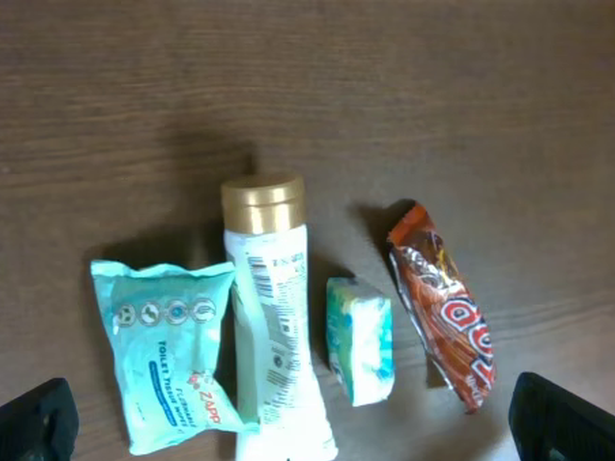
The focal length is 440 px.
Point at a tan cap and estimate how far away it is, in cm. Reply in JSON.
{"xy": [263, 197], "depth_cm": 24.4}
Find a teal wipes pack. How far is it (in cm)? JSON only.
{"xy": [163, 301], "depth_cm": 25.4}
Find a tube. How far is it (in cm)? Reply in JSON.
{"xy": [290, 446], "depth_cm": 30.4}
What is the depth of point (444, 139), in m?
0.330
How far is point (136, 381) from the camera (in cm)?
25.8
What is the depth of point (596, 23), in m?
0.357
